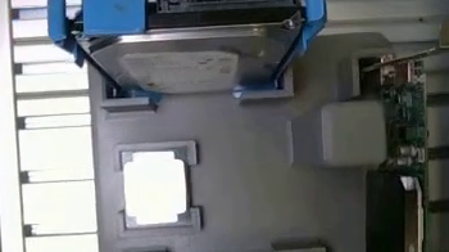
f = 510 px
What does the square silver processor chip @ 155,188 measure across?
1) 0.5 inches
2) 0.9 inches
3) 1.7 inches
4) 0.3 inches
3
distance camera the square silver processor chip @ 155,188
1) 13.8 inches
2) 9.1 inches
1
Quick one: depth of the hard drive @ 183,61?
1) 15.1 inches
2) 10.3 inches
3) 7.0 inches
2
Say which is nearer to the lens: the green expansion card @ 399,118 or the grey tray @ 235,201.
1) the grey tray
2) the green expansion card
2
